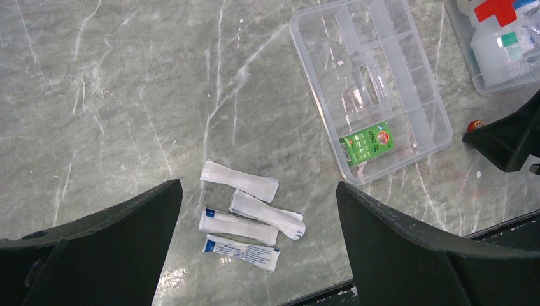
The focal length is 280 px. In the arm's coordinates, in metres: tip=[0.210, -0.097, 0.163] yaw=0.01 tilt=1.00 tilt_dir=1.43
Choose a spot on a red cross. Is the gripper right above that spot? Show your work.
Red cross: at (503, 13)
Where the gripper would land: (232, 184)
Error right in the picture ≈ 0.302 m
Error up in the picture ≈ 0.199 m
Picture right, in the arm's axes = (cos(yaw), sin(yaw)) = (cos(0.01), sin(0.01)) = (1.000, 0.010)
Picture up, in the arm's axes = (-sin(yaw), cos(yaw)) = (-0.010, 1.000)
Move = error right × picture right + error up × picture up = 0.302 × (1.000, 0.010) + 0.199 × (-0.010, 1.000) = (0.300, 0.202) m
New position = tip + move = (0.210, -0.097) + (0.300, 0.202) = (0.510, 0.105) m
Distance to move = √(0.300² + 0.202²) = 0.362 m
Lined up (within 0.02 m)? 0.362 ≥ 0.02, so no
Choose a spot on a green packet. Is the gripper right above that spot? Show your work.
Green packet: at (370, 143)
Where the gripper would land: (232, 184)
Error right in the picture ≈ 0.154 m
Error up in the picture ≈ 0.047 m
Picture right, in the arm's axes = (cos(yaw), sin(yaw)) = (cos(0.01), sin(0.01)) = (1.000, 0.010)
Picture up, in the arm's axes = (-sin(yaw), cos(yaw)) = (-0.010, 1.000)
Move = error right × picture right + error up × picture up = 0.154 × (1.000, 0.010) + 0.047 × (-0.010, 1.000) = (0.154, 0.049) m
New position = tip + move = (0.210, -0.097) + (0.154, 0.049) = (0.364, -0.048) m
Distance to move = √(0.154² + 0.049²) = 0.162 m
Lined up (within 0.02 m)? 0.162 ≥ 0.02, so no
